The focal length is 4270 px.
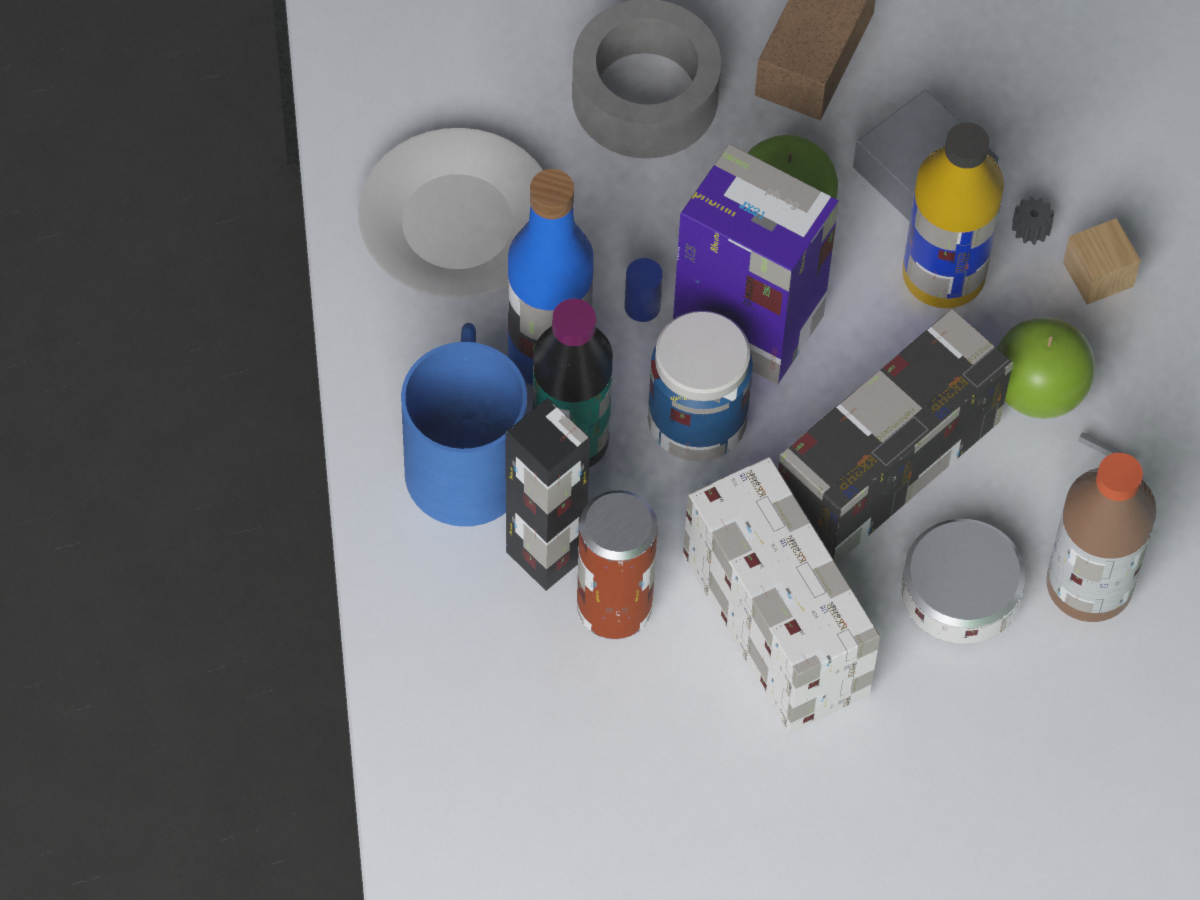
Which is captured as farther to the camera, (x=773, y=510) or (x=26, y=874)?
(x=26, y=874)

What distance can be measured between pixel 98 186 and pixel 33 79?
13.9 centimetres

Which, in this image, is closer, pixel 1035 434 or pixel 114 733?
pixel 1035 434

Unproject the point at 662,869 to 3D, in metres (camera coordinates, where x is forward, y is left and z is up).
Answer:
(2.919, -0.043, -0.287)

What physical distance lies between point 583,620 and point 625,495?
13.1cm

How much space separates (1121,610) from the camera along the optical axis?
9.887 ft

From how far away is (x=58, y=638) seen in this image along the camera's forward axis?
386.5 cm

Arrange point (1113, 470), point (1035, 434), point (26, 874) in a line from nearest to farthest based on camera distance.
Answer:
1. point (1113, 470)
2. point (1035, 434)
3. point (26, 874)

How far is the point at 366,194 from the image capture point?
314.5 centimetres

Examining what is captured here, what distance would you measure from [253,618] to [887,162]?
0.976 meters

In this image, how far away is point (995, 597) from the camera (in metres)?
2.981

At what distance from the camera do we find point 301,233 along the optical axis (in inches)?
160.13

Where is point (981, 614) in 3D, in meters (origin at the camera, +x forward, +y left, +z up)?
(2.975, -0.266, -0.115)

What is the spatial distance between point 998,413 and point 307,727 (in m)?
0.978

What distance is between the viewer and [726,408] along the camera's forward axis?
9.836 feet

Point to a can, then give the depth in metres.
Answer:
(963,581), 2.986 metres

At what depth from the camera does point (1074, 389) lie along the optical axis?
3.042 metres

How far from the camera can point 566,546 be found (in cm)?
298.1
